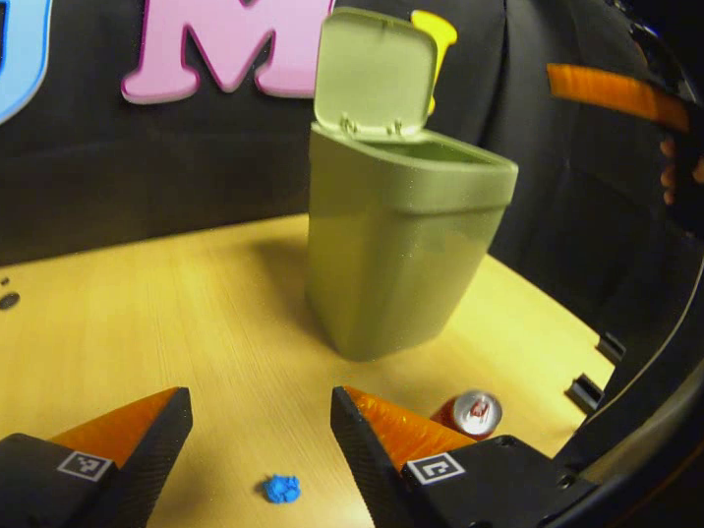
Q: camera to the spot at pixel (477, 295) distance pls
A: About 527 millimetres.
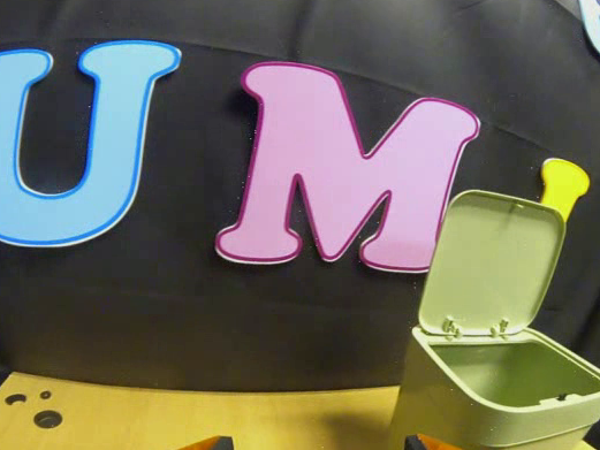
Q: camera to the spot at pixel (209, 349) distance pls
A: About 522 millimetres.
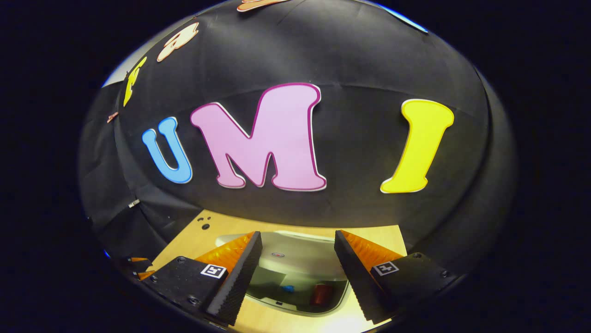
Q: camera to the spot at pixel (361, 83) distance pls
A: About 207 millimetres.
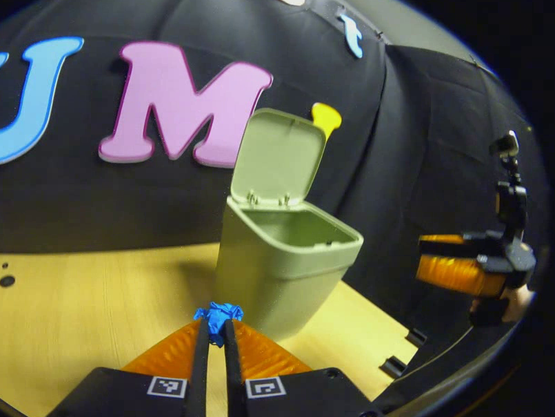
Q: camera to the spot at pixel (194, 332) distance pls
A: About 101 millimetres.
